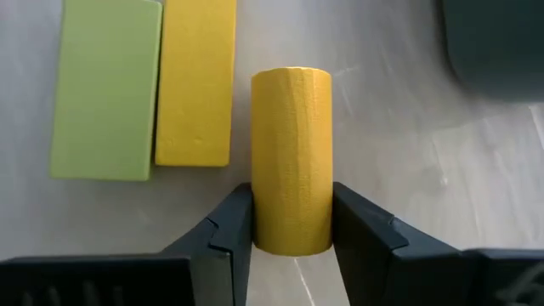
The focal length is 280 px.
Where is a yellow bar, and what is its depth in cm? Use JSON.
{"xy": [195, 81], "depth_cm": 10.4}
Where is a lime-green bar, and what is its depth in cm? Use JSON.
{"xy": [106, 89], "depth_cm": 9.8}
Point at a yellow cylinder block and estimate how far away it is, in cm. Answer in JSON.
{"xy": [292, 153], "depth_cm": 8.6}
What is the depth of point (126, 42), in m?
0.099
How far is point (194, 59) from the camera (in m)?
0.104
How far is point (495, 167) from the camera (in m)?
0.151
